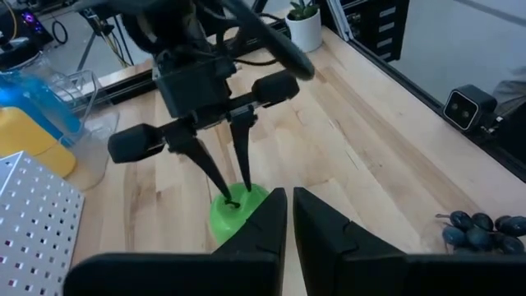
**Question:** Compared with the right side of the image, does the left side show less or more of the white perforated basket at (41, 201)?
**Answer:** More

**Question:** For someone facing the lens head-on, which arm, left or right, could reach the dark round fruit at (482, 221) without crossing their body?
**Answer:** Left

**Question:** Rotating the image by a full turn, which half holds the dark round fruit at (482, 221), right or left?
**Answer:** Right

